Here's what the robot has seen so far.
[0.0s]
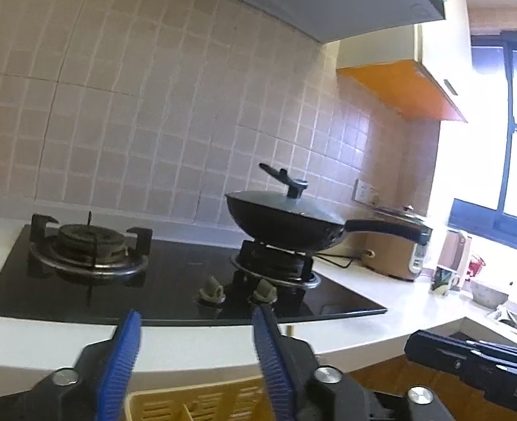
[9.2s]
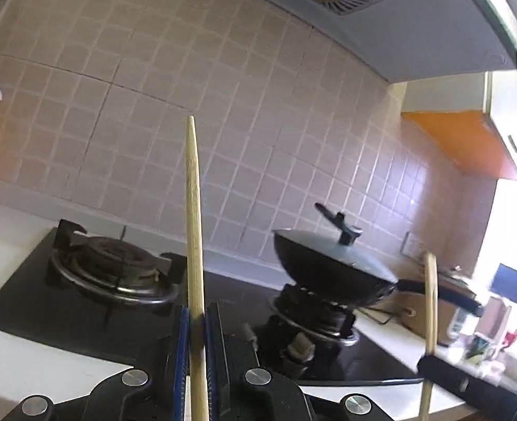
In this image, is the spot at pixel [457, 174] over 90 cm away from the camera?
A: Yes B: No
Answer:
A: Yes
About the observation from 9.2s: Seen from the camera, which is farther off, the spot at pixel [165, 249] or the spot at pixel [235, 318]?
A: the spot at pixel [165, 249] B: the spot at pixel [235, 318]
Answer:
A: the spot at pixel [165, 249]
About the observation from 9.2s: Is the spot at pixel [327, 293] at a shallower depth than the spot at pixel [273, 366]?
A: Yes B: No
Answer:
B: No
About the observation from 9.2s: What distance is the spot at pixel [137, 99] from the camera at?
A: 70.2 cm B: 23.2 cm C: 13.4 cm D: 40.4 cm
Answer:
A: 70.2 cm
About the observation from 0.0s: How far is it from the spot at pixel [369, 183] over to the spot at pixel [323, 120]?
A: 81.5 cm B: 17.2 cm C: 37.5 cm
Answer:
C: 37.5 cm
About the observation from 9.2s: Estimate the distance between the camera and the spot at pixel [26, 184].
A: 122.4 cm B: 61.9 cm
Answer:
B: 61.9 cm
